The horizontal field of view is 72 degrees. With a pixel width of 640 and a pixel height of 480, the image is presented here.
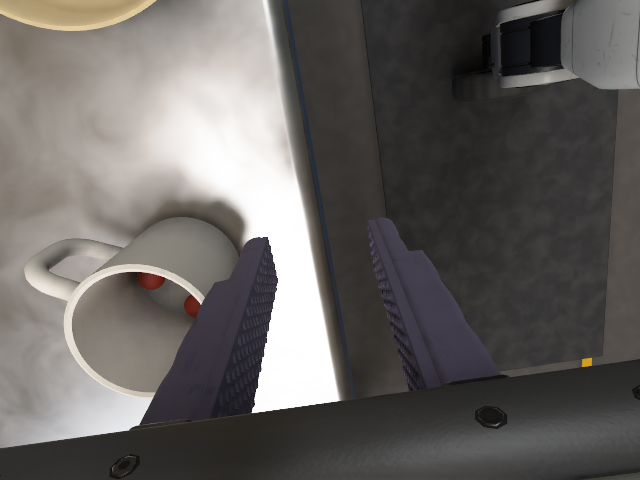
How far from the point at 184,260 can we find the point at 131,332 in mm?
78

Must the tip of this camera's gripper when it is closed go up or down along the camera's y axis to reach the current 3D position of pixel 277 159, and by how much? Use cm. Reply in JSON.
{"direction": "up", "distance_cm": 5.8}

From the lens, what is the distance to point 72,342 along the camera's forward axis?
0.749 ft

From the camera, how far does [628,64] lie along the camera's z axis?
1.495ft

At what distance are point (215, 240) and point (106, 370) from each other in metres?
0.096

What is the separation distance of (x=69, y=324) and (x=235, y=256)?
0.106 metres

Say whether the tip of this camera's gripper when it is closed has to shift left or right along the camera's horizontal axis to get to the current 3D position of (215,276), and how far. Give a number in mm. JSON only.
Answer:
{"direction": "left", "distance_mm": 59}

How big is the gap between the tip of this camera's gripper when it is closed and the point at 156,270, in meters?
0.081

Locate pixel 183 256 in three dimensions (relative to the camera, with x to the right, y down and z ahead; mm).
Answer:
(-74, 9, 238)

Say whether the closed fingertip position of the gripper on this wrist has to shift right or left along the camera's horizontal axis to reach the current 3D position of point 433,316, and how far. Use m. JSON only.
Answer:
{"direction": "right", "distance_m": 0.029}

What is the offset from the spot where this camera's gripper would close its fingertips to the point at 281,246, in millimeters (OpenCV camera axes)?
(-28, -1, 101)

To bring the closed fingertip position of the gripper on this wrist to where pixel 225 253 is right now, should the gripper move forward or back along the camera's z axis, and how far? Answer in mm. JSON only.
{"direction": "forward", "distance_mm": 72}

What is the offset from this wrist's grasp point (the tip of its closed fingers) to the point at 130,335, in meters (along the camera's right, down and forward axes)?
(-0.118, 0.054, 0.065)

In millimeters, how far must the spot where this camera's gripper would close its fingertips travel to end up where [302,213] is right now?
97

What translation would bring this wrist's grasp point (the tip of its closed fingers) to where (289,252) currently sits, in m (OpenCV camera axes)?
(-0.022, 0.003, 0.102)

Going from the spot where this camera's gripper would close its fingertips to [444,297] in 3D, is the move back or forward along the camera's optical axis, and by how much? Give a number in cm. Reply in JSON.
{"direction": "back", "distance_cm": 8.4}

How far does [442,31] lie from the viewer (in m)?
1.028

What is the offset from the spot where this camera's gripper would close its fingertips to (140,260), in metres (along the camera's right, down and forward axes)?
(-0.090, 0.005, 0.011)

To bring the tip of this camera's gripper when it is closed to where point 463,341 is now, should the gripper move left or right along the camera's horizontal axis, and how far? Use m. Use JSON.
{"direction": "right", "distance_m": 0.033}

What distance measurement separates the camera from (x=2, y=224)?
300 millimetres
